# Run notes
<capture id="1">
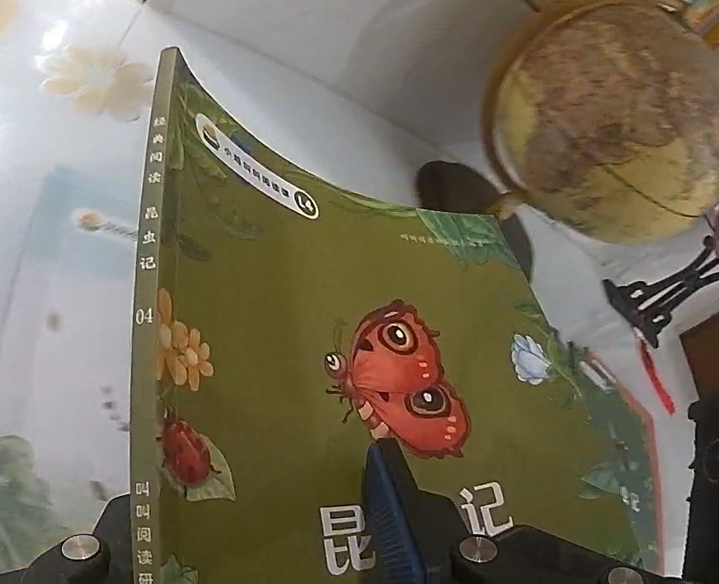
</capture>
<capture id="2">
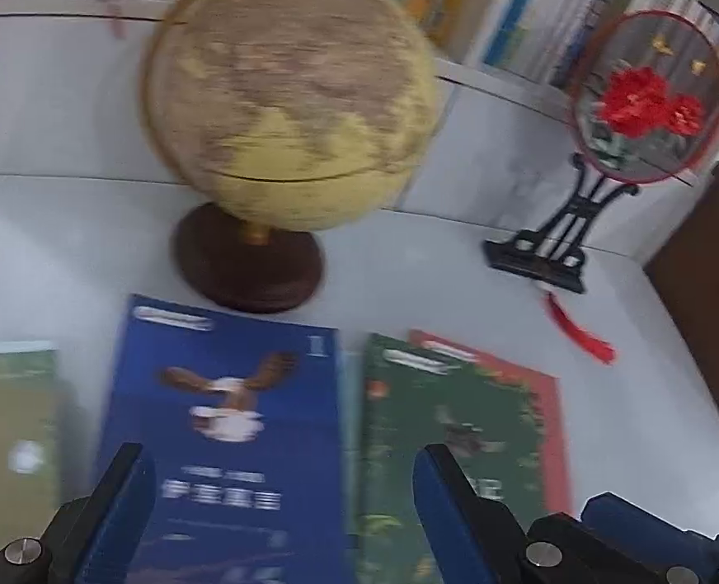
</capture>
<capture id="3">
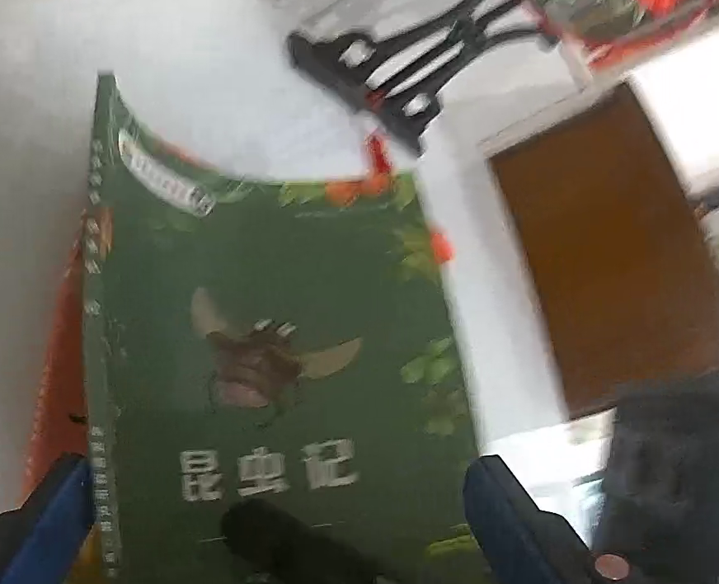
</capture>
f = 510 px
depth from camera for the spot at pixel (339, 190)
roughly 8.2 in
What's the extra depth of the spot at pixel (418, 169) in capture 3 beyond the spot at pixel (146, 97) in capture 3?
roughly 9.1 in
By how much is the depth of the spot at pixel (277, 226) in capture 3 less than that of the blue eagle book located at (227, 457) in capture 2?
4.3 in
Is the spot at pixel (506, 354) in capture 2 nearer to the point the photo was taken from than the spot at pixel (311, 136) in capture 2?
no
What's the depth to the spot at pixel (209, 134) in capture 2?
roughly 10.7 in
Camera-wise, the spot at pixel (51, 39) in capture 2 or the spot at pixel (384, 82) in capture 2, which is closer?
the spot at pixel (384, 82) in capture 2
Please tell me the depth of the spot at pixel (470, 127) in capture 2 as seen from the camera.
roughly 20.6 in
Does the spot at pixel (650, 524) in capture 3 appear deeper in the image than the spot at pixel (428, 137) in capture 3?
no
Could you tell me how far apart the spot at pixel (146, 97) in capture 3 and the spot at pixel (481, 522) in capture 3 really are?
roughly 8.4 in
